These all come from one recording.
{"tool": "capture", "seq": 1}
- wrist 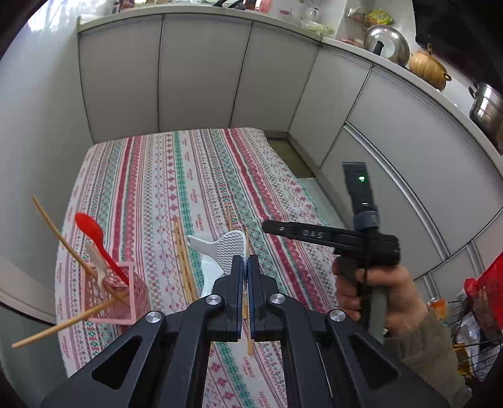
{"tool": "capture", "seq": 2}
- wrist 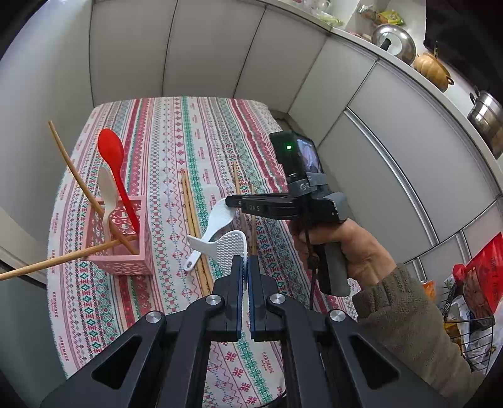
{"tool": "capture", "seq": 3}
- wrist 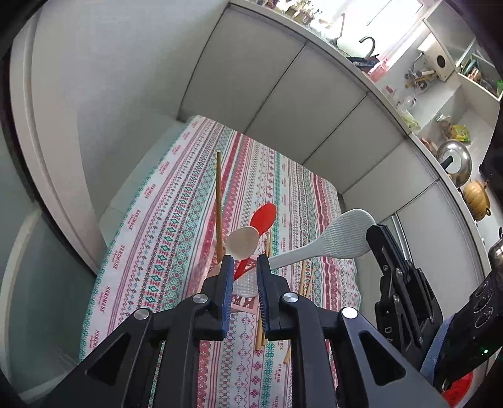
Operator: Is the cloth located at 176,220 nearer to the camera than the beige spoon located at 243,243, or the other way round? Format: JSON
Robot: {"answer": "beige spoon"}
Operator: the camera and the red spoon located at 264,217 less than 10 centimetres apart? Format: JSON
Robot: {"answer": false}
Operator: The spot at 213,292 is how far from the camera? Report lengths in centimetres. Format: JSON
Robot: {"answer_cm": 8.2}
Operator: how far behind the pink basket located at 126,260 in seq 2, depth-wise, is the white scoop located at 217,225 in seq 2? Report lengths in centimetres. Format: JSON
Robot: {"answer_cm": 14.9}
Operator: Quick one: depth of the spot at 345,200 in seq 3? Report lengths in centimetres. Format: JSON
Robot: {"answer_cm": 124.4}
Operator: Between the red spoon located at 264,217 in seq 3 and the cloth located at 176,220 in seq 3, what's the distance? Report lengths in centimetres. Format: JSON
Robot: {"answer_cm": 18.9}
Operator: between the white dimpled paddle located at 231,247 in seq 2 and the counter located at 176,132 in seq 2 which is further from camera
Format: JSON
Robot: {"answer": "counter"}
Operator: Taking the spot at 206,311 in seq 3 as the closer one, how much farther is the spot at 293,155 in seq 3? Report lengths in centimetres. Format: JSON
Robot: {"answer_cm": 103.3}
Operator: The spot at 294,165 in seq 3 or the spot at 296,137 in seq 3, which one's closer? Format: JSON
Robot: {"answer": "spot at 294,165 in seq 3"}
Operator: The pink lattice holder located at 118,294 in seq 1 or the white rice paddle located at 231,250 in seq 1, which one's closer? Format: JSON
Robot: {"answer": "white rice paddle"}
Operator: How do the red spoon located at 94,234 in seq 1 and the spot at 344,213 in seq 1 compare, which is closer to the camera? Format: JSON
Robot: {"answer": "red spoon located at 94,234 in seq 1"}
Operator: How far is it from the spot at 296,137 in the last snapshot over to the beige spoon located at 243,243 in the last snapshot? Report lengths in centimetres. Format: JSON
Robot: {"answer_cm": 95.3}
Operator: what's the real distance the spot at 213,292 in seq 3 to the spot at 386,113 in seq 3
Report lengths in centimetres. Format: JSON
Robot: {"answer_cm": 120.4}
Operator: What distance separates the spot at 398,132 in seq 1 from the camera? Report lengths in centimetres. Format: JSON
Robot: {"answer_cm": 51.5}
